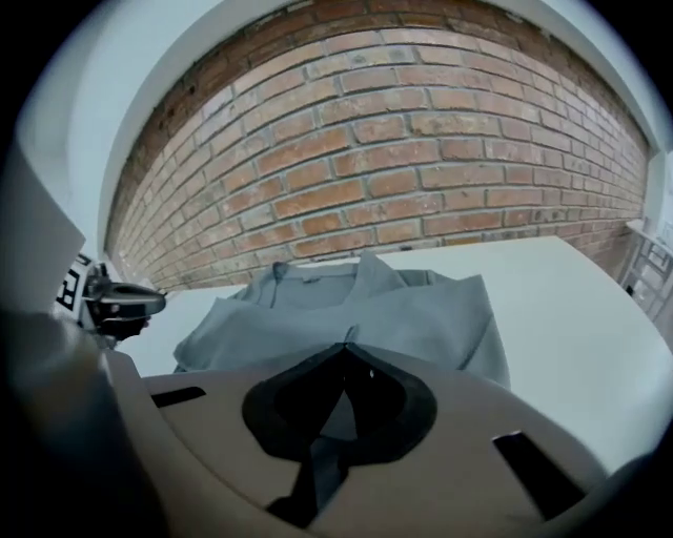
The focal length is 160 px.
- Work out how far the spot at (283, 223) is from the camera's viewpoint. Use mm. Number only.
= 402
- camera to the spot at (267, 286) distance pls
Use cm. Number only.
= 34.8
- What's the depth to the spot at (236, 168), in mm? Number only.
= 329
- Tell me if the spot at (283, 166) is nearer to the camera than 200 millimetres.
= no
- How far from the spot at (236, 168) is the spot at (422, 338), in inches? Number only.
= 20.9
